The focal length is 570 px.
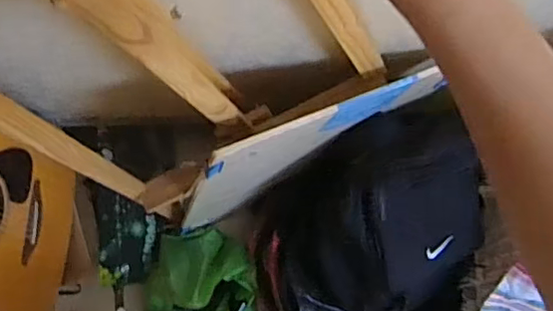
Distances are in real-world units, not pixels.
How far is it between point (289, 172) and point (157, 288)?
1.250 ft

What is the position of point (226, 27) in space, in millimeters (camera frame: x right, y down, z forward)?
(-77, -175, 818)

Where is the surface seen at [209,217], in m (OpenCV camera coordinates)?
(-0.156, 0.141, 1.261)

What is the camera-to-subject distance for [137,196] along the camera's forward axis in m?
1.030

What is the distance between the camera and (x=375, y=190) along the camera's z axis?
3.416 ft

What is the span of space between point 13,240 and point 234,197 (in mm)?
479

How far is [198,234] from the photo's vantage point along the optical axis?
50.19 inches

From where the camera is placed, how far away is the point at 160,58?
630 mm

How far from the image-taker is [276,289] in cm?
122.5

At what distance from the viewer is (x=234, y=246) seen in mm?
1359

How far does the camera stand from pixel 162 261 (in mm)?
1240

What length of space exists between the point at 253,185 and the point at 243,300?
254mm

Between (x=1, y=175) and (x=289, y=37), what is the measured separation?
19.78 inches

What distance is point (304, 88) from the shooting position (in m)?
0.996

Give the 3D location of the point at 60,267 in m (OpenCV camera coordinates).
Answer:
(-0.463, 0.238, 1.142)

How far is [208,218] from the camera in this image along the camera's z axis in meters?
1.264

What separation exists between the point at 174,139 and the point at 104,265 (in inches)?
13.50

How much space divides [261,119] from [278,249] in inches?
14.16
